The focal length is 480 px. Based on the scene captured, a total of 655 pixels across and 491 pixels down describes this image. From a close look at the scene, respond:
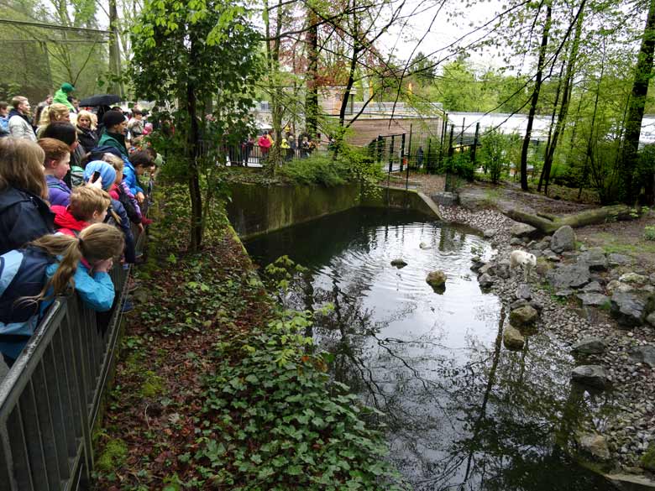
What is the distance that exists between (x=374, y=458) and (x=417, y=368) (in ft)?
8.43

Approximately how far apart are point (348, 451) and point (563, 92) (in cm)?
1461

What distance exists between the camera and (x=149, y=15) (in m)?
5.14

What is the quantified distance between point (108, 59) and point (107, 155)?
28.5 feet

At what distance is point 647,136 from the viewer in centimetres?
1342

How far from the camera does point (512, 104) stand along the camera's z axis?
13.7 metres

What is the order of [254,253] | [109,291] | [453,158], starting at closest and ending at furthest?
[109,291]
[254,253]
[453,158]

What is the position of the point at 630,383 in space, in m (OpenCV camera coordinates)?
(3.80, 1.73, 6.01)

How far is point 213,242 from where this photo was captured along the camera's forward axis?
24.2 feet

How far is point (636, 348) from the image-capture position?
21.4ft

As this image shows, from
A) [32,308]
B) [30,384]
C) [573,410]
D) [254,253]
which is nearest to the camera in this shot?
[30,384]

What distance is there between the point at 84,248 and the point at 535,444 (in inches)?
187

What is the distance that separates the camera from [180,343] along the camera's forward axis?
459 centimetres

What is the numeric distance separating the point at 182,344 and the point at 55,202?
6.58ft

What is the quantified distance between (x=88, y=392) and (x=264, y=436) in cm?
141

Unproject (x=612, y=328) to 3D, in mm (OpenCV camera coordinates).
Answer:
(4280, 1248, 7188)

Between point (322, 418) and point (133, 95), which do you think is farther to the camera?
point (133, 95)

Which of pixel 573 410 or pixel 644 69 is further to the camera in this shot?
pixel 644 69

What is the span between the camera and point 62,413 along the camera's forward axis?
201 cm

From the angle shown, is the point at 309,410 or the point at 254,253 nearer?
the point at 309,410

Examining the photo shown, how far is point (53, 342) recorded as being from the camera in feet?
6.37

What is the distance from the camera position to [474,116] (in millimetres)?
26969

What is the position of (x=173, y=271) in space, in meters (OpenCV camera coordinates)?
(-1.93, 0.33, 5.99)
